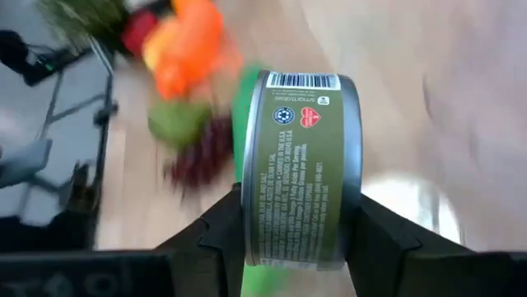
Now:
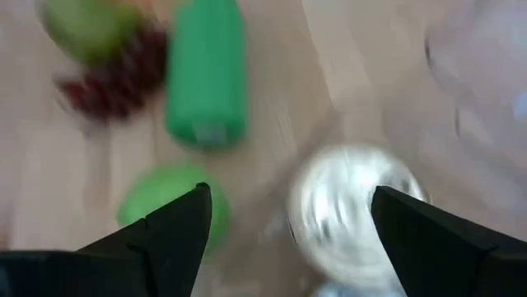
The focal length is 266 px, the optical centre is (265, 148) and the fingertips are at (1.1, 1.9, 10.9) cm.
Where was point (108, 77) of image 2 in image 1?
[194, 158]
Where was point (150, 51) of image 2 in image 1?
[218, 135]
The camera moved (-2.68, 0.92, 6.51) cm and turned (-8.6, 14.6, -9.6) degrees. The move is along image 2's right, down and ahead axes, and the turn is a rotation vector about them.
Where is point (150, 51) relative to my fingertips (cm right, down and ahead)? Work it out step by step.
Same point in image 1: (218, 135)
Lens distortion: small
Corrected for the turn = (218, 135) rotated by (8.6, -14.6, 9.6) degrees = (148, 77)
Parallax in y = 77 - 51 = 26 px
Pixels from centre = 77 - 148 = -71 px
Depth = (focal length * move down - pixels from centre * move ahead) / parallax = (266 * 0.92 - (-71) * 6.51) / 26 = (244.72 - (-462.21)) / 26 = 706.93 / 26 = 27.2 cm
Right of the camera ≈ -11.9 cm
Down from the camera ≈ -10.0 cm
From the fingertips = (right, down, depth) - fingertips = (-11.9, -10.0, 27.2) - (1.1, 1.9, 10.9) = (-13.0, -11.9, 16.3) cm
Would the fingertips close on that exact spot? no
